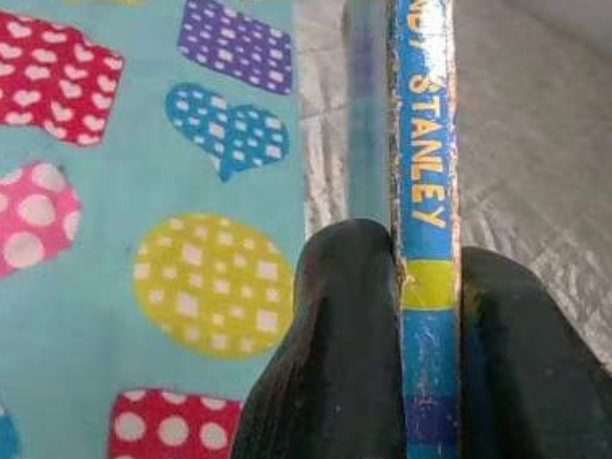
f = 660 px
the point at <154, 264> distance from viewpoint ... 20.2 in
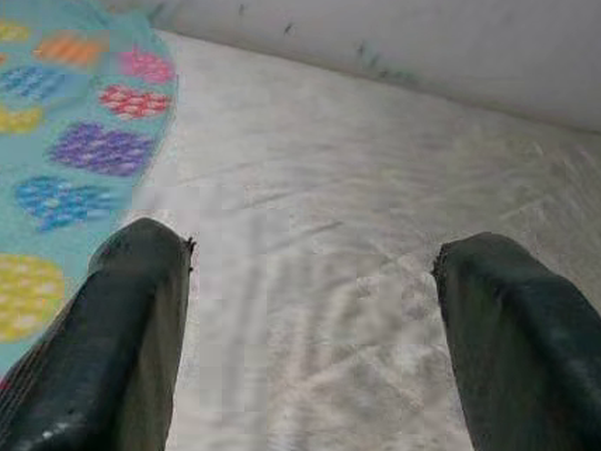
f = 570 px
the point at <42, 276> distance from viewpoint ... 24.9 in
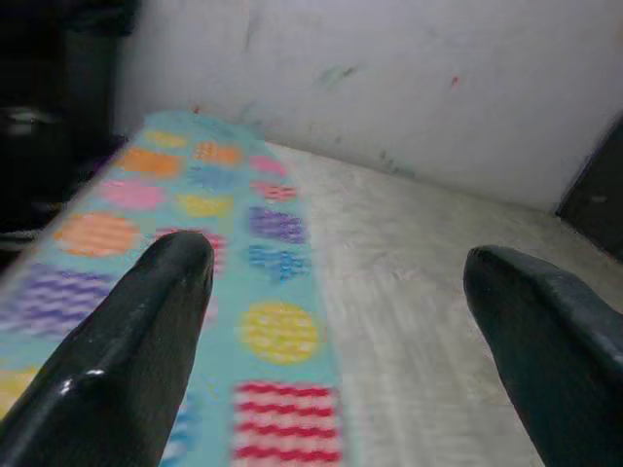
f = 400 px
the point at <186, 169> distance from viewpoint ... 39.9 in
